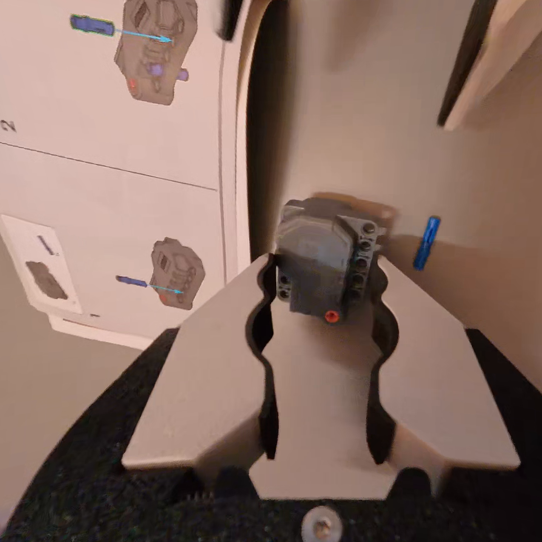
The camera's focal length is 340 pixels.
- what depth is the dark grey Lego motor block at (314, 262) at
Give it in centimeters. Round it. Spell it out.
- fourteen centimetres
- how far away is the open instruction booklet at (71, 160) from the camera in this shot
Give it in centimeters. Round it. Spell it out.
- sixteen centimetres
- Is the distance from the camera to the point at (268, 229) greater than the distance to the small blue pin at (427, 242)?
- yes
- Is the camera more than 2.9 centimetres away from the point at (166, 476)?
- yes
